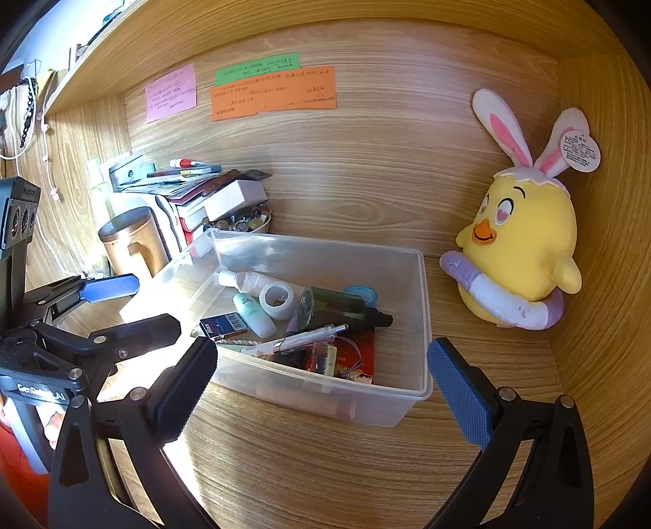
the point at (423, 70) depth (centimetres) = 22
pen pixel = (303, 339)
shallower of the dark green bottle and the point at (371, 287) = dark green bottle
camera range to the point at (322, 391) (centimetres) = 14
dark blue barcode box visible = true
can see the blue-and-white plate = false
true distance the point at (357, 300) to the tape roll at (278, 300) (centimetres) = 9
